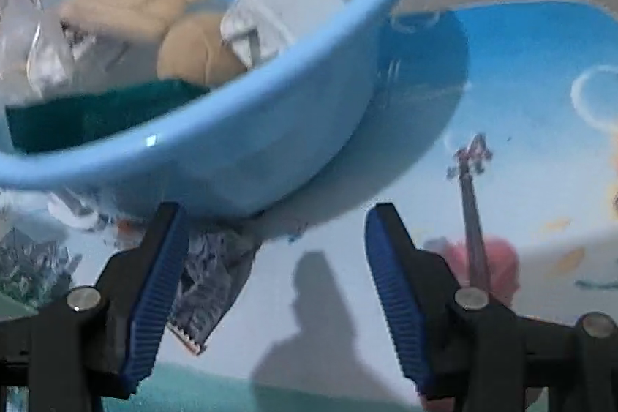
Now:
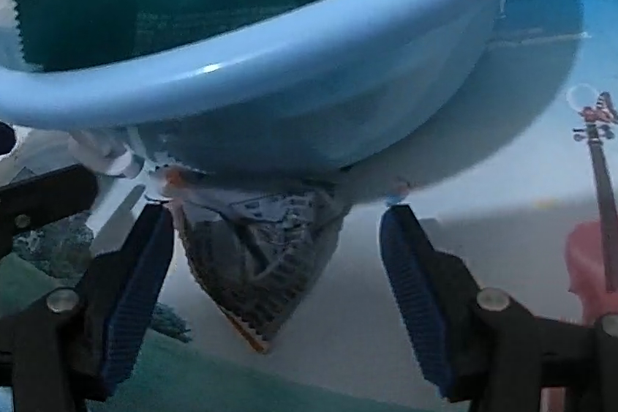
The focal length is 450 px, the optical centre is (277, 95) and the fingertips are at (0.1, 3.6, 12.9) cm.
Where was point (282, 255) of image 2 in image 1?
[202, 279]
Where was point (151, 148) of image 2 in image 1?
[107, 206]
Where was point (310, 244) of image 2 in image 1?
[224, 270]
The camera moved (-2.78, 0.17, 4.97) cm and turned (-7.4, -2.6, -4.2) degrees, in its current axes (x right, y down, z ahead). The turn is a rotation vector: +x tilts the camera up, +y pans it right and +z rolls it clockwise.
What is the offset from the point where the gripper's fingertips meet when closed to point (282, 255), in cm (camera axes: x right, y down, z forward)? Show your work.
In image 1: (202, 279)
Lens distortion: too large to triangulate
Depth by eye ≈ 12.6 cm
Right of the camera ≈ 0.1 cm
Down from the camera ≈ 4.7 cm
From the fingertips = (right, down, depth) − fingertips = (0.1, 4.7, 12.6) − (0.1, 3.6, 12.9) = (0.0, 1.1, -0.3) cm
Between the fingers? yes
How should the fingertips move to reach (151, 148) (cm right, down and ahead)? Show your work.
In image 1: (107, 206)
Lens distortion: too large to triangulate
Depth by eye ≈ 13.1 cm
Right of the camera = (x − centre x) × depth ÷ focal length = (151 − 277) × 13.1 ÷ 450 = -3.7 cm
Down from the camera = (y − centre y) × depth ÷ focal length = (148 − 95) × 13.1 ÷ 450 = 1.5 cm
From the fingertips = (right, down, depth) − fingertips = (-3.7, 1.5, 13.1) − (0.1, 3.6, 12.9) = (-3.8, -2.1, 0.2) cm
Between the fingers? no
